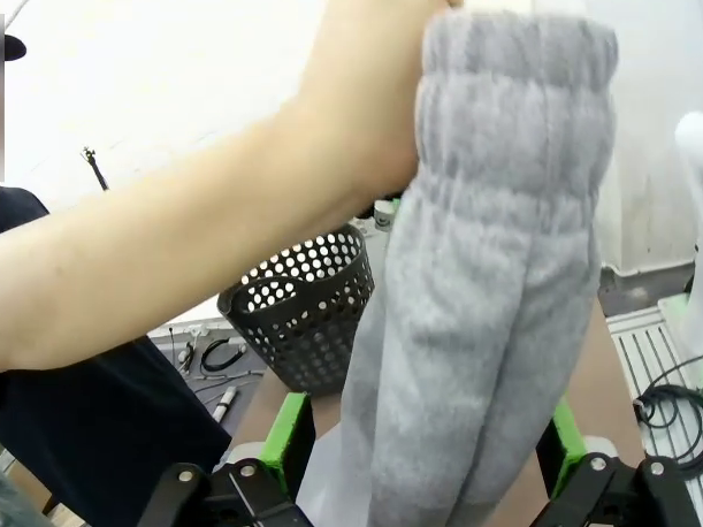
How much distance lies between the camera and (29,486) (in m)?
1.576

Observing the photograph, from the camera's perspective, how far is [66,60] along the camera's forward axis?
1.730 meters

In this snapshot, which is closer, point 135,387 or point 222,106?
point 135,387

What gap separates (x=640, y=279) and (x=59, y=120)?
3249mm

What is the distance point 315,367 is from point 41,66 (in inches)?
98.48

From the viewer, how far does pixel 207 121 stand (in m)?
1.786

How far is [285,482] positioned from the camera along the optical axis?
109mm

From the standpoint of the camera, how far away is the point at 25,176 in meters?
2.191

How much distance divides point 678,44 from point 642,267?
3.475ft

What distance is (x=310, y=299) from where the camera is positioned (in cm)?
52.4

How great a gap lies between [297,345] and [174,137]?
1.702 meters

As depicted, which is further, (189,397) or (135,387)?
(189,397)

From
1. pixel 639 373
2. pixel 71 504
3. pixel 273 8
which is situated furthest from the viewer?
pixel 273 8

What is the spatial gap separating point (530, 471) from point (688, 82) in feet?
5.704

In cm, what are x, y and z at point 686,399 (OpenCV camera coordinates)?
(54.4, 22.1, 49.0)

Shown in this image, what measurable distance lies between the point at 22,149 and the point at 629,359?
10.550 ft

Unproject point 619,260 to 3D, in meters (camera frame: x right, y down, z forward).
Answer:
(1.258, -0.015, 1.670)

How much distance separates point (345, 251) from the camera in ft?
2.294

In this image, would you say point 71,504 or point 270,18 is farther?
point 270,18

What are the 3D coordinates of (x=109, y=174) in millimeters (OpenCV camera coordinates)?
(-1378, -510, 2058)

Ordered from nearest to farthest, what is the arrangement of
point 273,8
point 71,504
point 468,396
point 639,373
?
point 468,396 < point 71,504 < point 639,373 < point 273,8

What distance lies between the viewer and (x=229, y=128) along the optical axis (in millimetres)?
1784

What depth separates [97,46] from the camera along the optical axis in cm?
167.1
